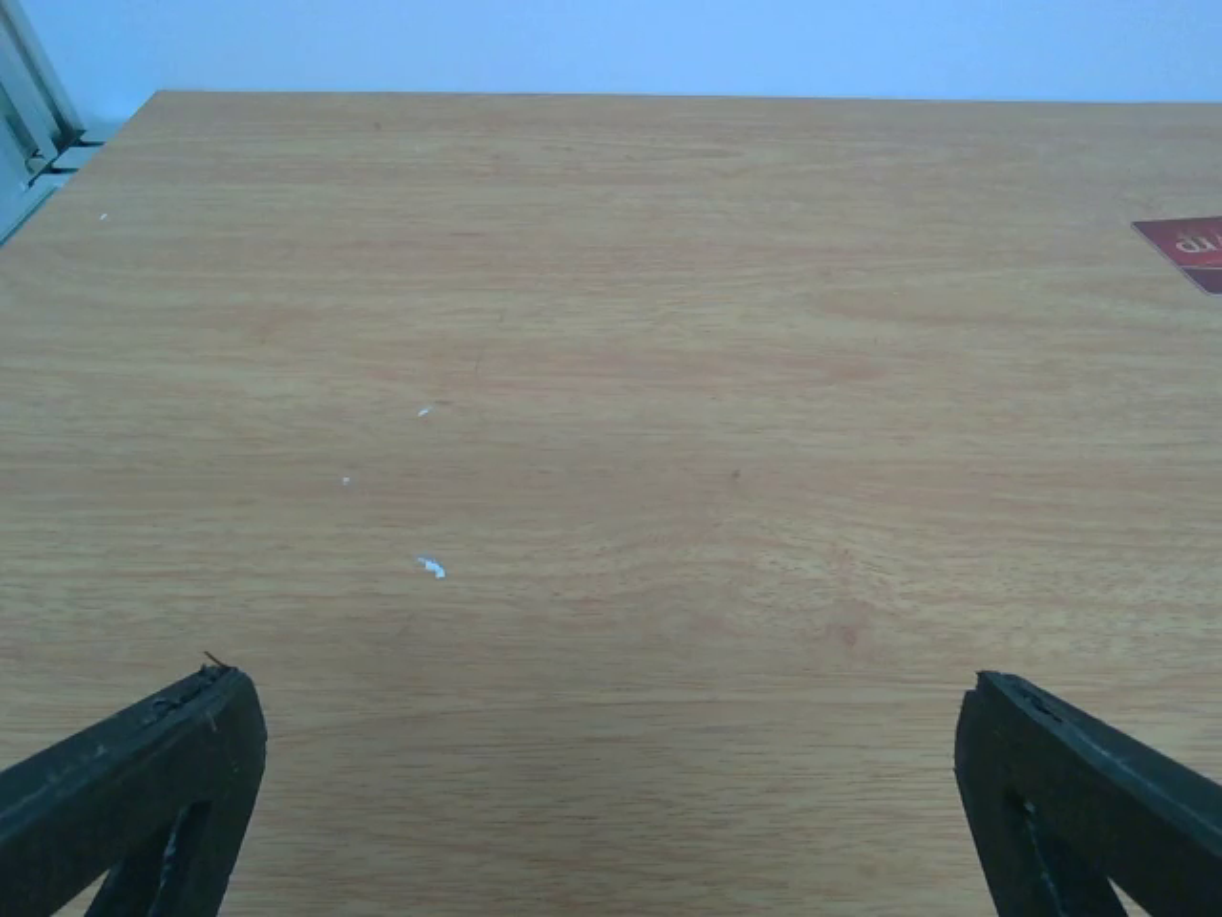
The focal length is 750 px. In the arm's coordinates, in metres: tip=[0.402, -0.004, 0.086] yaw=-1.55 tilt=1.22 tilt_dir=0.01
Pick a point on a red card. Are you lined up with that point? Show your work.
Red card: at (1190, 243)
Where the gripper would land if it went straight down: (600, 886)
Error right in the image ~ 0.250 m
Error up in the image ~ 0.247 m
Image right, in the arm's axes = (cos(yaw), sin(yaw)) = (cos(-1.55), sin(-1.55)) = (0.021, -1.000)
Image up, in the arm's axes = (-sin(yaw), cos(yaw)) = (1.000, 0.021)
Move = error right * image right + error up * image up = 0.250 * (0.021, -1.000) + 0.247 * (1.000, 0.021) = (0.252, -0.245) m
New position = tip + move = (0.402, -0.004) + (0.252, -0.245) = (0.654, -0.249) m
Distance to move = sqrt(0.252**2 + (-0.245)**2) = 0.351 m
Lined up (within 0.02 m)? 0.351 >= 0.02, so no
